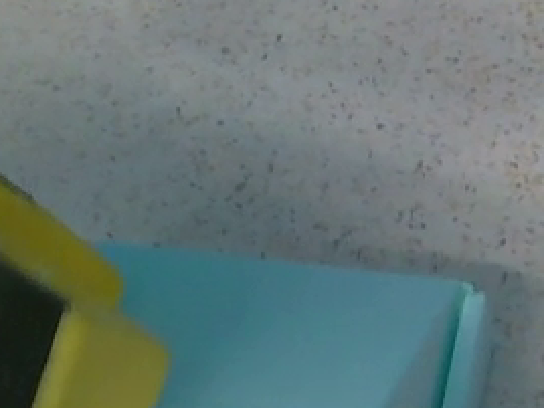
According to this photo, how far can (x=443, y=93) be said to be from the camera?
324mm

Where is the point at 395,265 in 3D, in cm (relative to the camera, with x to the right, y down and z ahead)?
(4.5, 2.3, 28.5)

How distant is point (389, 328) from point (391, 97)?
150mm

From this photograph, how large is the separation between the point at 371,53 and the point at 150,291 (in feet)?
0.54

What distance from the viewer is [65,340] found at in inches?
5.41

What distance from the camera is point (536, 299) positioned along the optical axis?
0.844 feet

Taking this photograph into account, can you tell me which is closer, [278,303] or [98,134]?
[278,303]

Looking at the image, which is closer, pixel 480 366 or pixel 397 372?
pixel 397 372

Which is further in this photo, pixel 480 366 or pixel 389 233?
pixel 389 233

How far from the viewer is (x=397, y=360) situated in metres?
0.19

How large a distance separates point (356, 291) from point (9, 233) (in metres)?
0.09

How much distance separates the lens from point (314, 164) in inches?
12.84

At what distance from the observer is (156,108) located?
1.243 feet

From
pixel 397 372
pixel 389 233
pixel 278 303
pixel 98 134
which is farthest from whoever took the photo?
pixel 98 134

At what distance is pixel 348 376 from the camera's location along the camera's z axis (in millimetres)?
186

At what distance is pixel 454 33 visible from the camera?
1.121 feet

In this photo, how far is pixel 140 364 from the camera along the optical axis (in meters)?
0.16

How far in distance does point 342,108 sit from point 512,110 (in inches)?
2.84

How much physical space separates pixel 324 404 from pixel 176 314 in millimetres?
63

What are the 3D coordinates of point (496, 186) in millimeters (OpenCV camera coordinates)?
(84, -6, 289)

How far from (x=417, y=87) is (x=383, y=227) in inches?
2.74

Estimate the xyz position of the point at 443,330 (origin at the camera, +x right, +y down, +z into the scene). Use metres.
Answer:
(0.047, 0.035, 0.212)

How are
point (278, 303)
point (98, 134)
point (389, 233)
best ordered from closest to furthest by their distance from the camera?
point (278, 303), point (389, 233), point (98, 134)
